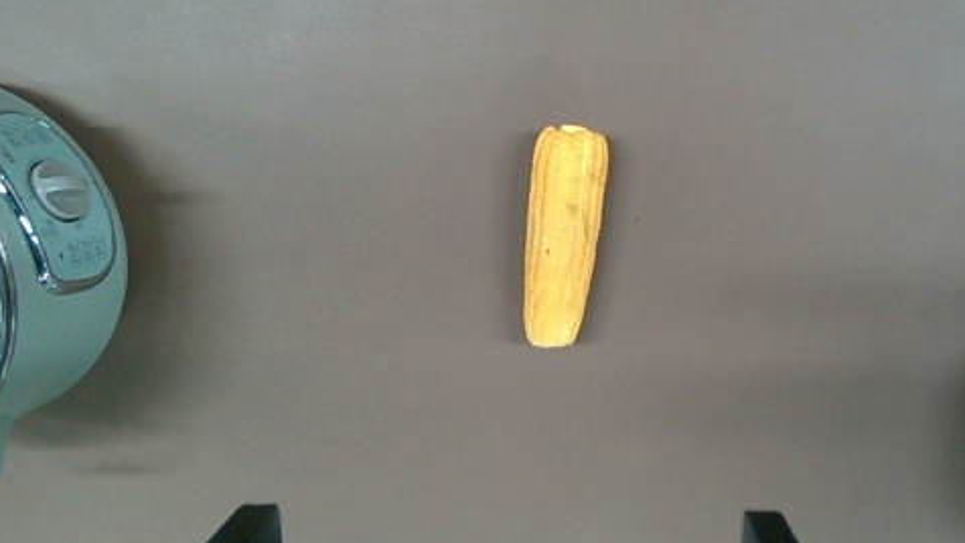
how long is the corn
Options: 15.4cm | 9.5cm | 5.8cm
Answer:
15.4cm
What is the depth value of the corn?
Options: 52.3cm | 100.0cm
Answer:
52.3cm
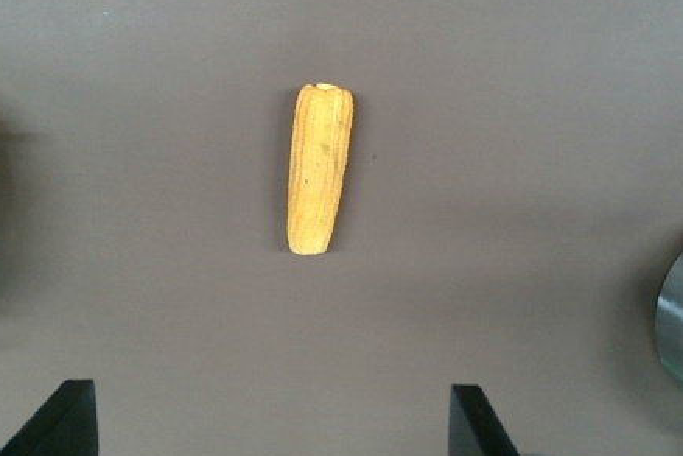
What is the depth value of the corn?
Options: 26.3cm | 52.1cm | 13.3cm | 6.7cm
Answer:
52.1cm
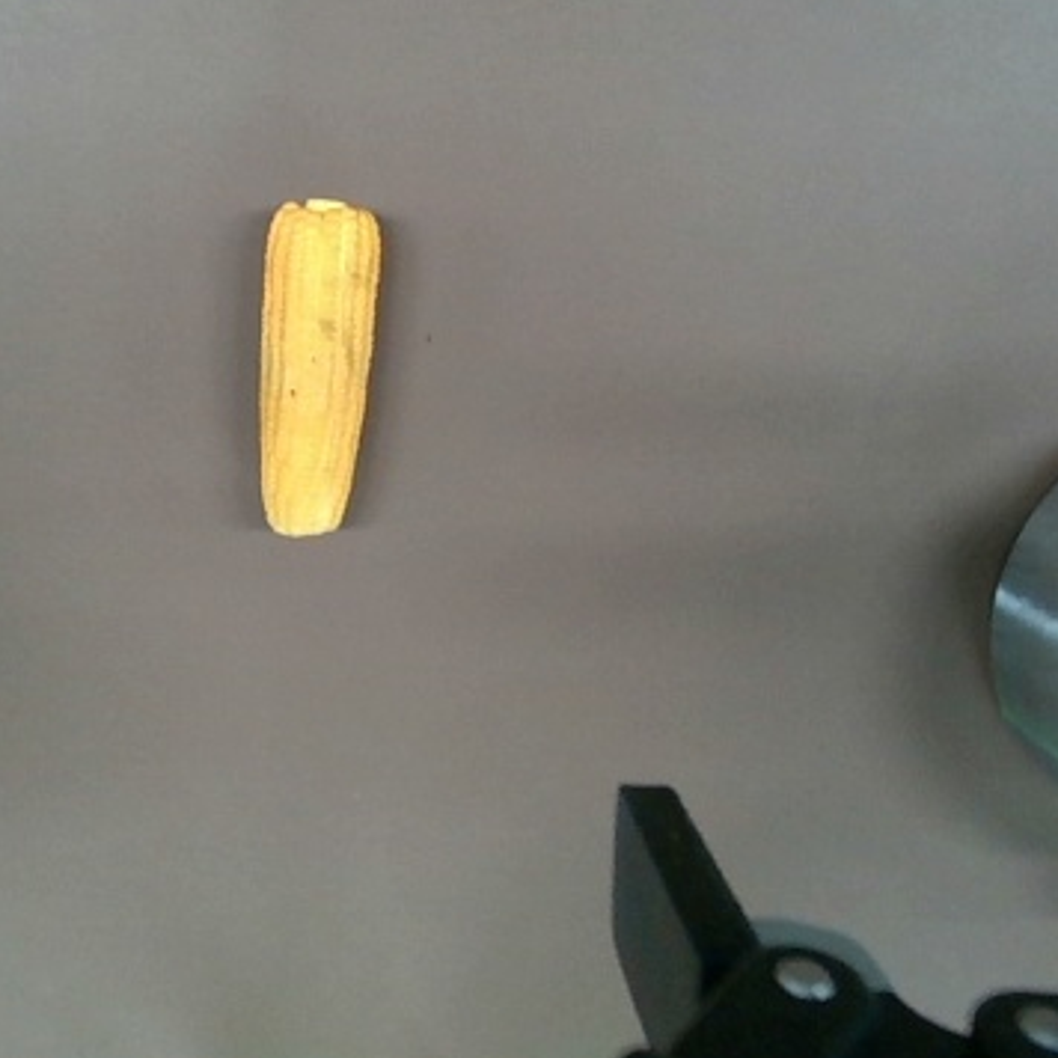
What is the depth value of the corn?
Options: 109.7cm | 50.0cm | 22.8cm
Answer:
50.0cm
